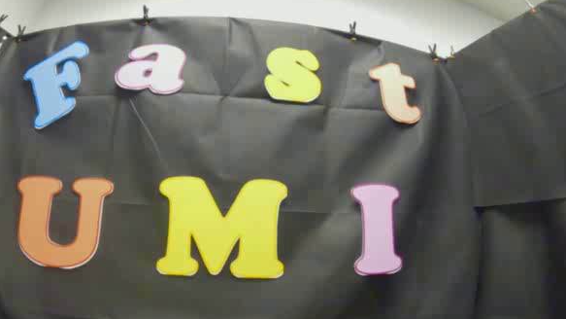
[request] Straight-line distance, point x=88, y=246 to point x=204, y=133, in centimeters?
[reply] Approximately 47.6 cm
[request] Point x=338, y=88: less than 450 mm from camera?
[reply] No
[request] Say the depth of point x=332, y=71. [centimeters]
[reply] Approximately 101.6 cm
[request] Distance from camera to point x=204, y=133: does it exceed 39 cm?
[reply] Yes
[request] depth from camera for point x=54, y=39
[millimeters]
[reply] Approximately 898 mm
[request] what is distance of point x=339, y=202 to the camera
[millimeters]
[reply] Approximately 850 mm
